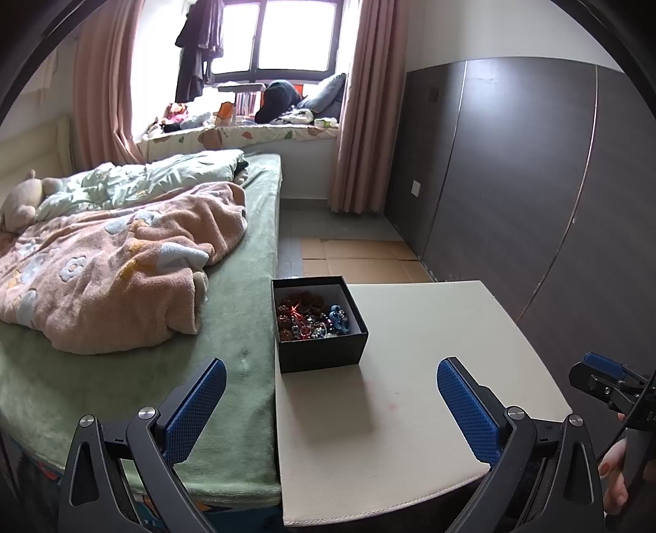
camera-to-surface at column 414, row 183 minus camera-to-surface at column 138, row 223? (in m) Approximately 1.04 m.
For this image, determine the depth of the surface at column 242, row 112. (in m) Approximately 1.87 m.
Please compute the straight-line distance between the surface at column 274, row 137 and the surface at column 416, row 235. (in m) Approximately 1.15 m.
